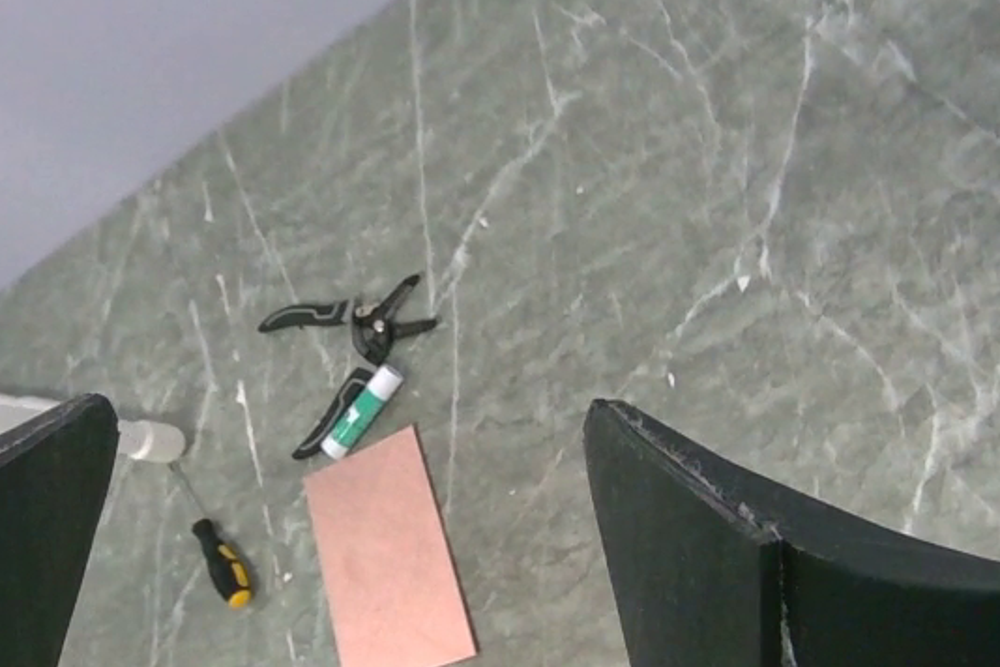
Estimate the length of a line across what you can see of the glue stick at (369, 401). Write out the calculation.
Actual size ~ 8.7 cm
Endpoints: (328, 456), (394, 370)
Size in pixels = sqrt((394 - 328)**2 + (456 - 370)**2) = 108 px
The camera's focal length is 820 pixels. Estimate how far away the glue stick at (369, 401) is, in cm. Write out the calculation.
Depth = focal length * actual size / size in pixels = 820 * 8.7 / 108 = 66.1 cm
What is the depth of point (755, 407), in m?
0.486
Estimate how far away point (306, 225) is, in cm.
72.8
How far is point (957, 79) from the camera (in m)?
0.472
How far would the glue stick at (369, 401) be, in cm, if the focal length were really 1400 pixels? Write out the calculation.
Depth = focal length * actual size / size in pixels = 1400 * 8.7 / 108 = 112.8 cm
